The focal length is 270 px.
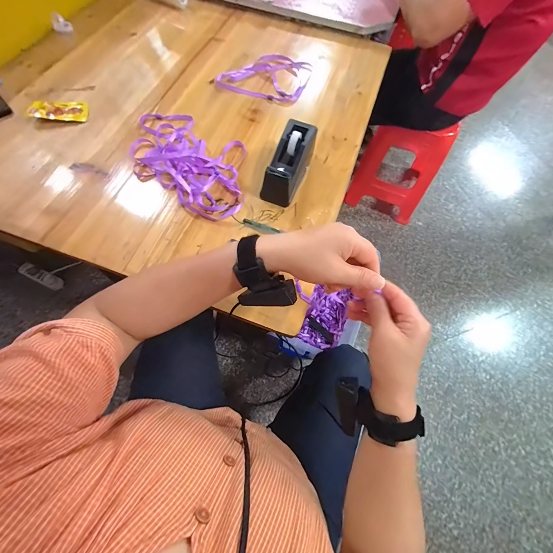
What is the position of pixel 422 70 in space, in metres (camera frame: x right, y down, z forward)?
(0.494, -0.696, 0.910)

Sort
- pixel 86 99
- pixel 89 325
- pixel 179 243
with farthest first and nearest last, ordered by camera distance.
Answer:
pixel 86 99
pixel 179 243
pixel 89 325

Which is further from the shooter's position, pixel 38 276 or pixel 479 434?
pixel 38 276

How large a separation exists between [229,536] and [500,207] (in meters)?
1.911

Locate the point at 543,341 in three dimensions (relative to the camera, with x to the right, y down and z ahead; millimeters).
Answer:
(1183, 287, 1194)

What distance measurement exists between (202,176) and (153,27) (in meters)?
0.563

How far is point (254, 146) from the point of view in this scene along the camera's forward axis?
0.565 m

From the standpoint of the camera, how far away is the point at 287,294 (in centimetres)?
32.0

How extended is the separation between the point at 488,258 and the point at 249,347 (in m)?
1.267

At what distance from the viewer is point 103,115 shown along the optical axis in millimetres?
588

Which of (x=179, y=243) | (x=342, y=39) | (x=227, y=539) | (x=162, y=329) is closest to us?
(x=227, y=539)

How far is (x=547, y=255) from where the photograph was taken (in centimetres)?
137.8

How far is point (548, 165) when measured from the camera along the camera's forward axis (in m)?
1.662

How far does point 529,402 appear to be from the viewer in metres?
1.086

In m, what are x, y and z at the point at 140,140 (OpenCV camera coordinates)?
(-0.276, -0.275, 0.545)

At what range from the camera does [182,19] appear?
74.8 centimetres

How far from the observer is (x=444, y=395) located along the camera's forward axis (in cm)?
107.6

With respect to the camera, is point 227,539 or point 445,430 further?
point 445,430

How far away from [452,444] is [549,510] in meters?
0.366

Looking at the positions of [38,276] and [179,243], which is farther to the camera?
[38,276]

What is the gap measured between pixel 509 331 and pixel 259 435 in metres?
1.313

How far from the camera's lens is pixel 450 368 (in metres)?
1.124

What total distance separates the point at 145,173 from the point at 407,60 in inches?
38.55
